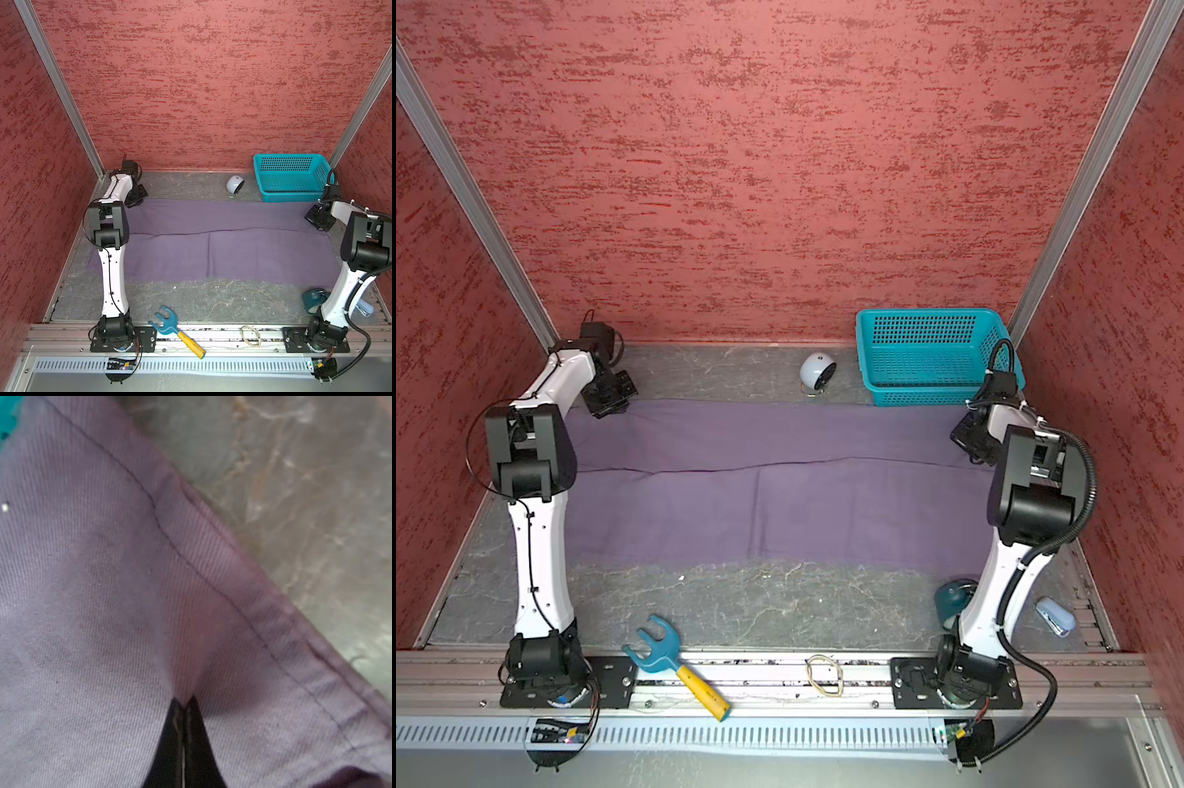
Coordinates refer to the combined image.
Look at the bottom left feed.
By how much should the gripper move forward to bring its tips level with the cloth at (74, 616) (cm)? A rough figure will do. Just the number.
2
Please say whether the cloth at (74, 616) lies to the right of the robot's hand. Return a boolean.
False
